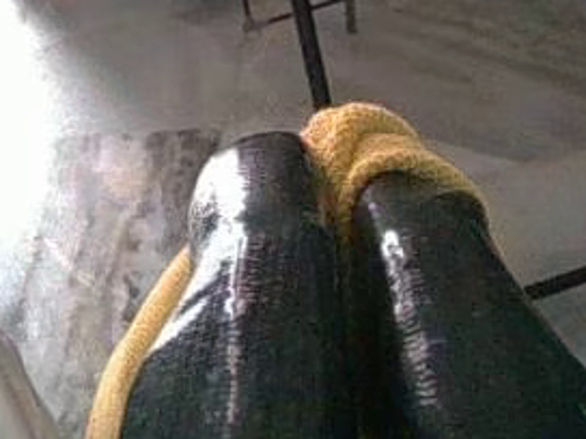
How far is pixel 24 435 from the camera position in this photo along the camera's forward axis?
45.6 centimetres

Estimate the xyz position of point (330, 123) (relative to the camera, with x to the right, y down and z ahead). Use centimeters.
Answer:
(0.4, -1.1, 9.8)

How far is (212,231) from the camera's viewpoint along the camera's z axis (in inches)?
3.02

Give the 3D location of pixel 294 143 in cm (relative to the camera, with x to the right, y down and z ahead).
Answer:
(0.0, -0.8, 9.0)

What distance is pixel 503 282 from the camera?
69 mm

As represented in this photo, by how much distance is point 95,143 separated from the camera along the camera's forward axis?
120.3cm

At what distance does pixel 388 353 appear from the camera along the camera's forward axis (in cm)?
6.7

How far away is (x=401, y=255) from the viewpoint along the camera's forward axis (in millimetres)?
72

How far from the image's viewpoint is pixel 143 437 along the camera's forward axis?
0.205 ft

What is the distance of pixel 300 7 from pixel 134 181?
1.573ft

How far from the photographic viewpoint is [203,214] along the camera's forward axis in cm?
8.3

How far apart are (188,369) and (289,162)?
0.03 m

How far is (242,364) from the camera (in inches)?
2.43

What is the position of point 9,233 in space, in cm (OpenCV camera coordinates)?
(-35.8, 1.6, 110.0)
